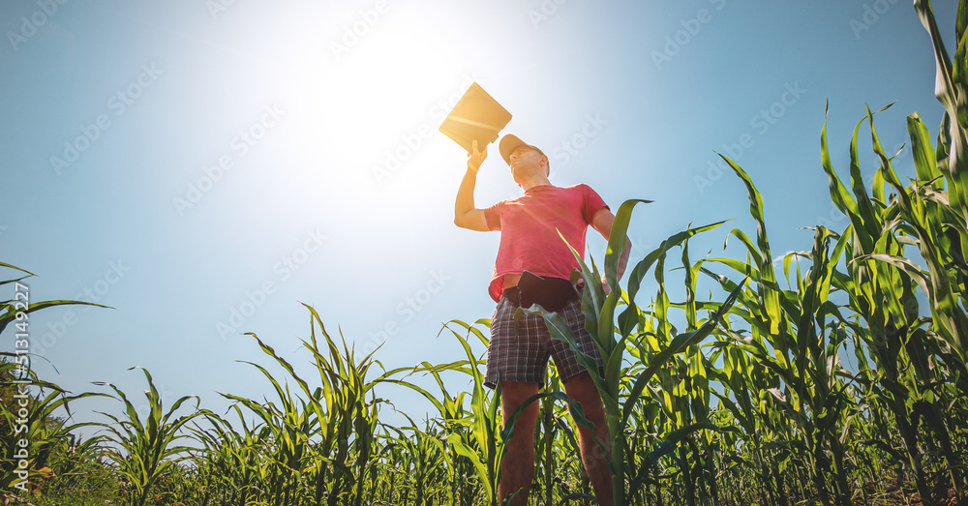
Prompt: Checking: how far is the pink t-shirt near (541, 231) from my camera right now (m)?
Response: about 1.670 m

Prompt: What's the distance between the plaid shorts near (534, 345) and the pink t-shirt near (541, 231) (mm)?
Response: about 427 mm

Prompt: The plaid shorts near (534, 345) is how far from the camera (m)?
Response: about 1.469 m

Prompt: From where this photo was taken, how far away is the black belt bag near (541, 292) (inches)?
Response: about 59.2 in

